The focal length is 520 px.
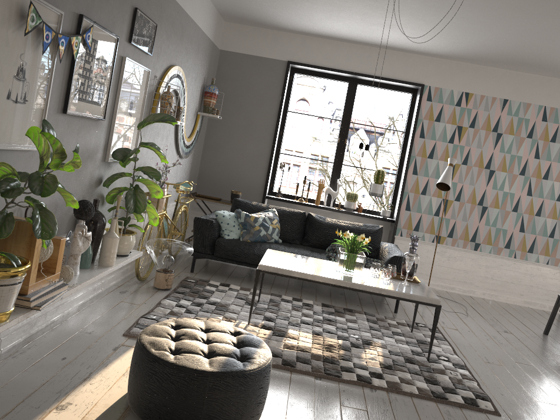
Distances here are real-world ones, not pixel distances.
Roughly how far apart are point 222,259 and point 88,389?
2.69m

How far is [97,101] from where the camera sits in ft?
11.6

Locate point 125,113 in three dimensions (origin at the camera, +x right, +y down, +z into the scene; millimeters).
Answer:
(-1220, -756, 4071)

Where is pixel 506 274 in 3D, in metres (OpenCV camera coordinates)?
(2.98, 0.84, 6.91)

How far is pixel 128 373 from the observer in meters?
3.05

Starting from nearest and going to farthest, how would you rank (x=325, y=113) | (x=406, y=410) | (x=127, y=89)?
(x=406, y=410), (x=127, y=89), (x=325, y=113)

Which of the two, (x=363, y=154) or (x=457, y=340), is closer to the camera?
(x=363, y=154)

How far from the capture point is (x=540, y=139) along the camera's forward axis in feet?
22.0

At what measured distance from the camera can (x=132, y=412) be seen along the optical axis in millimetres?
2670

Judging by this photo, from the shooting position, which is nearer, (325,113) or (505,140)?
(505,140)

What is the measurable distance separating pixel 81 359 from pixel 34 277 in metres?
0.67

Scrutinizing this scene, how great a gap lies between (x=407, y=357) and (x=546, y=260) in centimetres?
376

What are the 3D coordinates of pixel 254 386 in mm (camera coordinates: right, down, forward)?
(-126, 855, 2609)

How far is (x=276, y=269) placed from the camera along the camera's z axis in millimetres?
4126

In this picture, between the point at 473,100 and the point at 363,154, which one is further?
the point at 473,100

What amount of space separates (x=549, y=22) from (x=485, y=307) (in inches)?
134

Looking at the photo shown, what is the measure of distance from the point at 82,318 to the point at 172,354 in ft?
4.53

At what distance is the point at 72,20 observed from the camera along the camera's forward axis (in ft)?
9.92

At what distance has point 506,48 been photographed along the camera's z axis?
5.68 meters

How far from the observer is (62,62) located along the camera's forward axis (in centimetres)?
302

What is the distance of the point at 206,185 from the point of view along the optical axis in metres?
7.09

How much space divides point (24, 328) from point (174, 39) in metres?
2.98

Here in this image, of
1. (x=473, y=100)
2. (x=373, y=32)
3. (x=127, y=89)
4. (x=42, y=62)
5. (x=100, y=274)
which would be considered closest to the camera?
(x=42, y=62)
